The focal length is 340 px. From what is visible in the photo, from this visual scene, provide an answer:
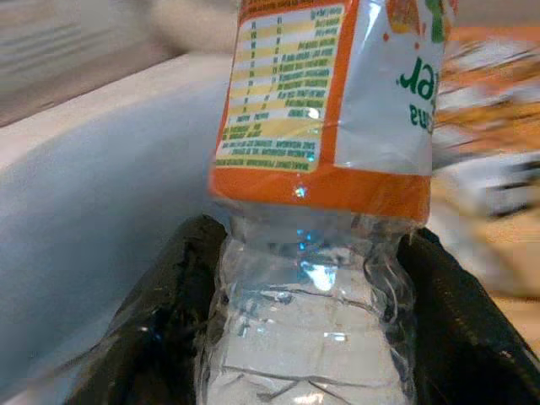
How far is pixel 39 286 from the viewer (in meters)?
0.21

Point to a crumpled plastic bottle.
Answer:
[313,211]

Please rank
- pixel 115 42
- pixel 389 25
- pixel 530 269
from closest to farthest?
pixel 389 25, pixel 530 269, pixel 115 42

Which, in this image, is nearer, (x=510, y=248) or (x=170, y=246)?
(x=170, y=246)

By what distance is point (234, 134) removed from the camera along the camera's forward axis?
0.222ft

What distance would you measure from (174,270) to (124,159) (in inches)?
8.02

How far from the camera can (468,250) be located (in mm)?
214

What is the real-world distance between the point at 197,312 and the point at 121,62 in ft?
3.25

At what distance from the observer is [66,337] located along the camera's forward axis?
0.723 feet

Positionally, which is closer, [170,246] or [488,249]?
[170,246]

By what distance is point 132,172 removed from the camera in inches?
9.44

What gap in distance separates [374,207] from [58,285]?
22.2 centimetres

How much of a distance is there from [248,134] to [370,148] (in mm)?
23

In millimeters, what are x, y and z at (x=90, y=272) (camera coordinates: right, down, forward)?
(-117, 48, 220)

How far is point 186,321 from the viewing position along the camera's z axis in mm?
64

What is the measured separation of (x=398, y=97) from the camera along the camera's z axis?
0.206ft

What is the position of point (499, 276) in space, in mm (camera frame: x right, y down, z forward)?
(134, 45, 199)

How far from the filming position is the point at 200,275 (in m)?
0.07
